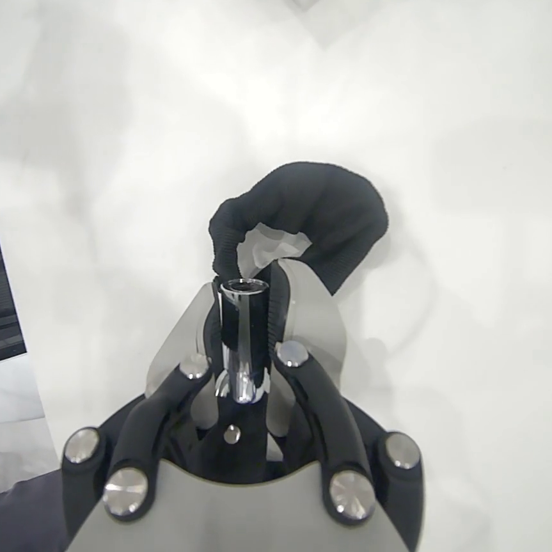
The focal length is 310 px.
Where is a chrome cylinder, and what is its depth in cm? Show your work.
Location: (244, 299)
Opposite edges: (244, 279), (247, 403)
Size in pixels = sqrt((247 - 244)**2 + (403 - 279)**2) = 124 px
True size ~ 4.6 cm
Distance from the camera = focal length * true size / size in pixels = 310 * 4.6 / 124 = 11.5 cm
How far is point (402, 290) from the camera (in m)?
0.142
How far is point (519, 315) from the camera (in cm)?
12.9
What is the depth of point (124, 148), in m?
0.177
